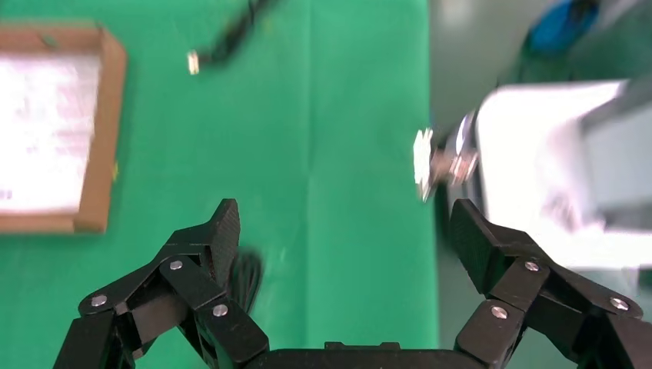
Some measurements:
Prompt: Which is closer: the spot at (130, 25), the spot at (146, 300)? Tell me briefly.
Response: The spot at (146, 300) is nearer the lens.

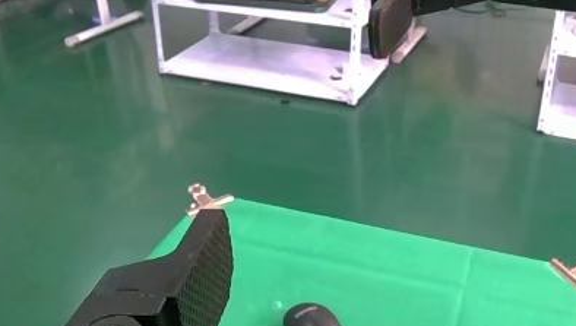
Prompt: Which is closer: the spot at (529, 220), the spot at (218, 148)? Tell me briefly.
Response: The spot at (529, 220) is nearer the lens.

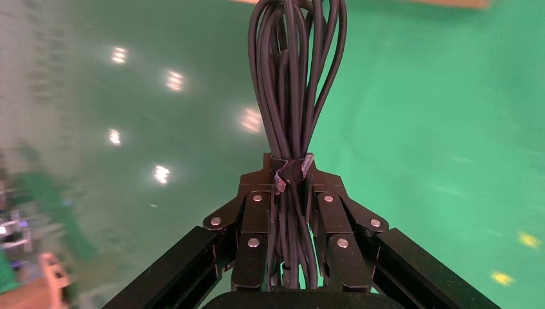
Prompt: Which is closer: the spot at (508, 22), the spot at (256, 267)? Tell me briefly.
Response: The spot at (256, 267) is nearer the lens.

